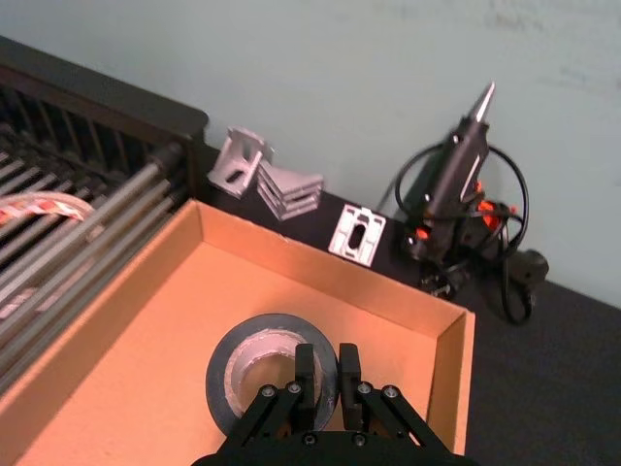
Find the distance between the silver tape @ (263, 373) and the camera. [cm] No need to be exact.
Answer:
23cm
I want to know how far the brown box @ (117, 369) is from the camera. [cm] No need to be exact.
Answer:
22cm
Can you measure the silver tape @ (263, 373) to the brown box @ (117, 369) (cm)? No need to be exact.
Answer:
9cm
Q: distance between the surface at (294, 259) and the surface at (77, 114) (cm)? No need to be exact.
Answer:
18cm
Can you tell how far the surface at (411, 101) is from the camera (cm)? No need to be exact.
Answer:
28cm
